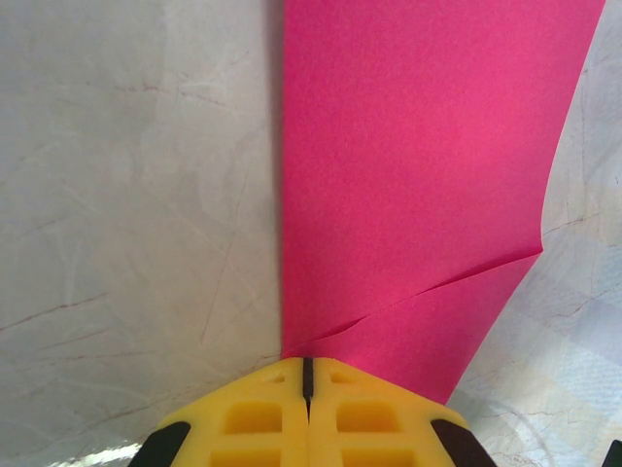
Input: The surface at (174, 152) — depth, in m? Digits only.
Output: 0.061
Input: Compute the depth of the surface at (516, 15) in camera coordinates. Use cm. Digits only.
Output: 8.9
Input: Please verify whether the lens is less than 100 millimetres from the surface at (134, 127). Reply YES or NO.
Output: YES.
